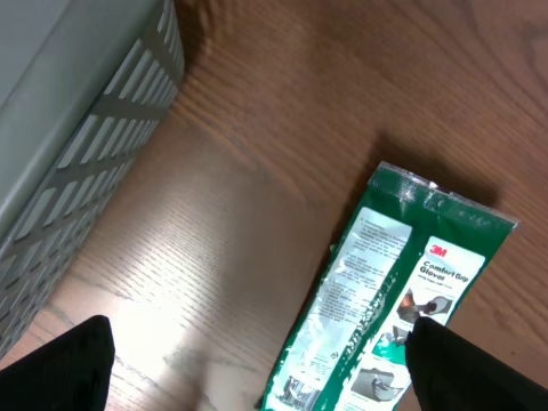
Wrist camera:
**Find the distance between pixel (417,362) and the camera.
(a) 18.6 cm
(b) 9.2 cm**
b

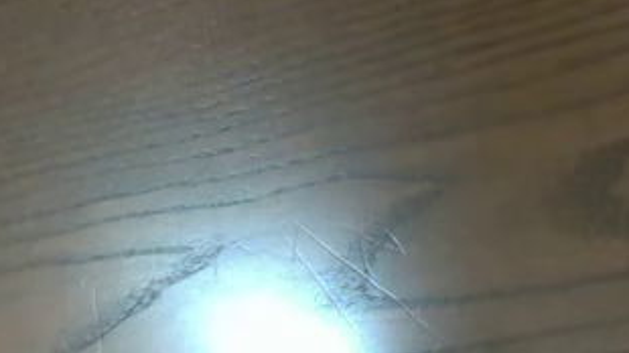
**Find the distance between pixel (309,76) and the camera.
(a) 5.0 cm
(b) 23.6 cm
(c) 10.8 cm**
b

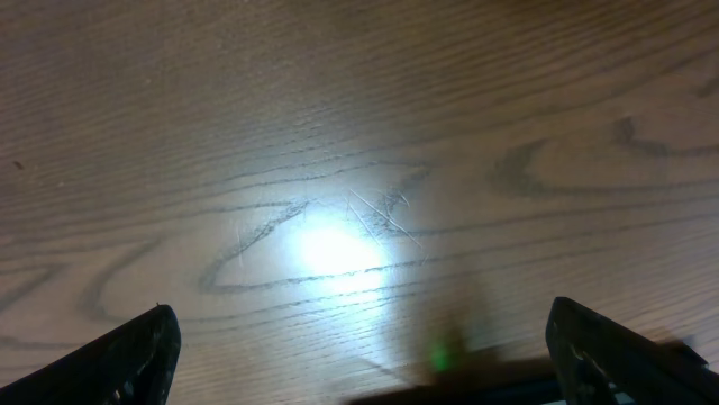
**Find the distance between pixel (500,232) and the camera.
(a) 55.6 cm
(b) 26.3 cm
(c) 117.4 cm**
b

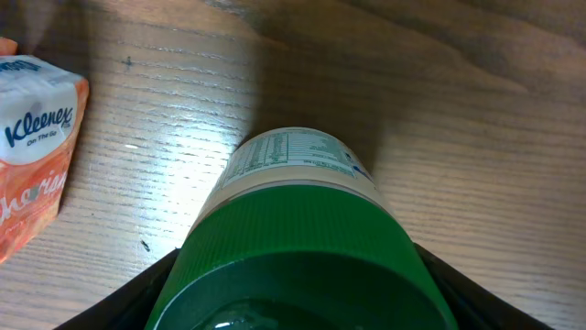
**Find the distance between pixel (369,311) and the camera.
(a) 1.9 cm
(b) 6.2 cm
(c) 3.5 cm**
b

